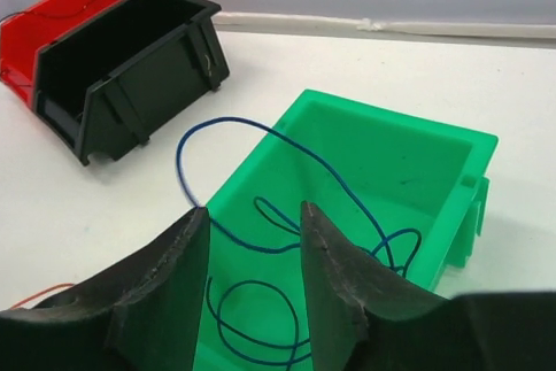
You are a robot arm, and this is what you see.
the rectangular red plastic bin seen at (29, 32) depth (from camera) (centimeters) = 53.0
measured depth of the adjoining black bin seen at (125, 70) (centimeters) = 37.5
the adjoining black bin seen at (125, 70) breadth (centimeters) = 17.8
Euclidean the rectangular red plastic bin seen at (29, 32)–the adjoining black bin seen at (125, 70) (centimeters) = 23.8
